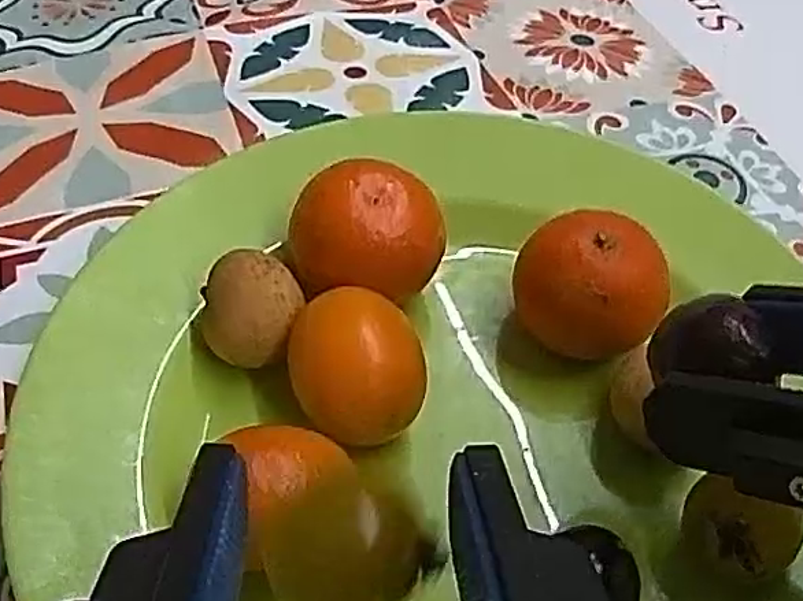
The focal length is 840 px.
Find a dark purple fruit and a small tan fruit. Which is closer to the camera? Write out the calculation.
Dark purple fruit: at (710, 336), depth ≈ 15.1 cm
Small tan fruit: at (250, 305), depth ≈ 19.9 cm
Compare the depths: 15.1 < 19.9
Answer: dark purple fruit
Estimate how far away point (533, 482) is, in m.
0.194
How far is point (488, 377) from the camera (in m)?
0.214
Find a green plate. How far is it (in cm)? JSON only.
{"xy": [82, 405], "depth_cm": 18.9}
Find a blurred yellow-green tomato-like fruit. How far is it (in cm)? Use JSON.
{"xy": [343, 542], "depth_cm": 15.8}
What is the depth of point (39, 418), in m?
0.183
